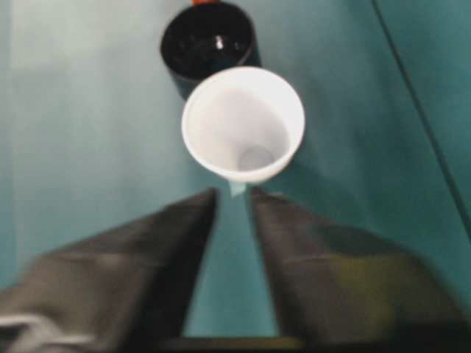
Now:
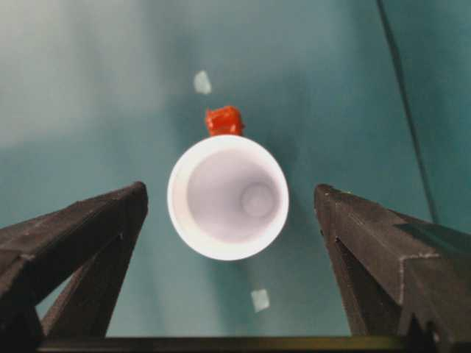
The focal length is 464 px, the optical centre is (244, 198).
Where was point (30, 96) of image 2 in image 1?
[46, 24]
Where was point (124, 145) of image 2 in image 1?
[118, 54]
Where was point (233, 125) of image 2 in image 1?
out of view
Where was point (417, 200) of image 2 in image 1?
[397, 79]
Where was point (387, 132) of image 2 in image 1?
[359, 25]
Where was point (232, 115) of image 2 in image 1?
out of view
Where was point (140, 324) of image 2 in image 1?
[109, 213]
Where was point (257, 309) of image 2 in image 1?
[232, 192]
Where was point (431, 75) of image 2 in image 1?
out of view
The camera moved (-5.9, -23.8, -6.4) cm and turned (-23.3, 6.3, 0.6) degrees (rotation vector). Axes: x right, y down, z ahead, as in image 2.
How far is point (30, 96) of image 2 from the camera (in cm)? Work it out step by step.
Same point in image 1: (46, 24)
Lens distortion: small
With the camera's turn undone = (46, 24) rotated by (23.3, -6.3, -0.6) degrees = (-97, -269)
Parallax in y = -269 − 96 = -365 px
Pixels from centre = -269 − 198 = -467 px
Depth = (focal length × move down − pixels from centre × move ahead) / parallax = (464 × (-23.8) − (-467) × (-6.4)) / (-365) = (-11043.2 − 2988.8) / (-365) = -14032 / (-365) = 38.4 cm
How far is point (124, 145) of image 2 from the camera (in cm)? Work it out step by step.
Same point in image 1: (118, 54)
Lens distortion: small
With the camera's turn undone = (118, 54) rotated by (23.3, -6.3, -0.6) degrees = (15, -211)
Parallax in y = -211 − 145 = -356 px
Pixels from centre = -211 − 198 = -409 px
Depth = (focal length × move down − pixels from centre × move ahead) / parallax = (464 × (-23.8) − (-409) × (-6.4)) / (-356) = (-11043.2 − 2617.6) / (-356) = -13660.8 / (-356) = 38.4 cm
